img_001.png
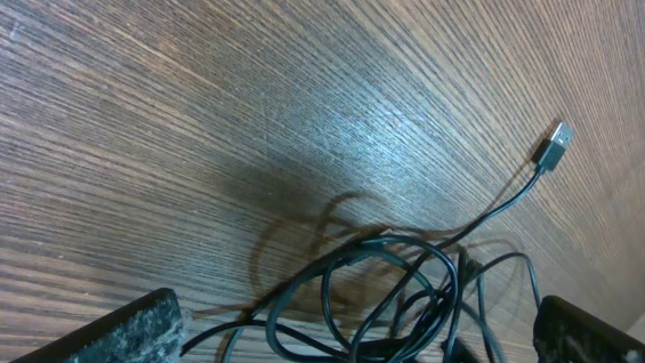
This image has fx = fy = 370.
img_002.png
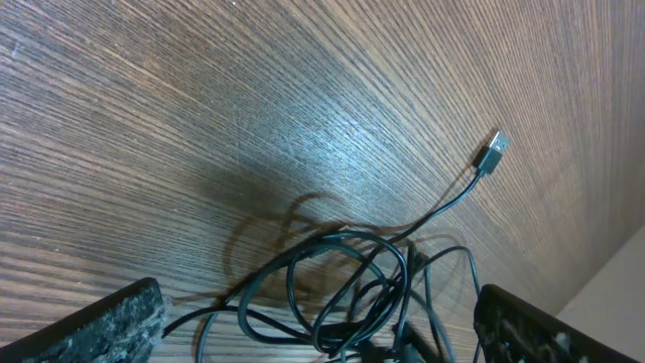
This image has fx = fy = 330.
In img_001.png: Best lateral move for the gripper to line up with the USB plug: right.
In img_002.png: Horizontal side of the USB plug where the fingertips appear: left
